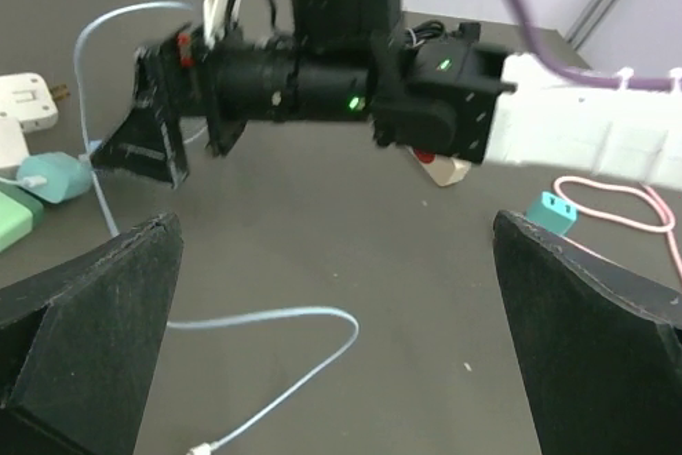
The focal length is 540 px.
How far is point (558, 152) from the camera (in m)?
0.33
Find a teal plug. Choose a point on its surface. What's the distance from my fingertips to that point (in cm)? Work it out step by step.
Where the fingertips would meet: pixel (335, 224), depth ≈ 14.9 cm
Teal plug: pixel (550, 213), depth ≈ 55.5 cm
Forward = object depth - fingertip depth = 55.5 - 14.9 = 40.6 cm
Right of the fingertips ≈ 22.5 cm
Down from the fingertips ≈ 4.1 cm
Distance = sqrt(forward^2 + right^2 + down^2) = sqrt(40.6^2 + 22.5^2 + 4.1^2) = 46.6 cm
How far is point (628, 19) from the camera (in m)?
0.99
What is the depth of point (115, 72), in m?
0.59
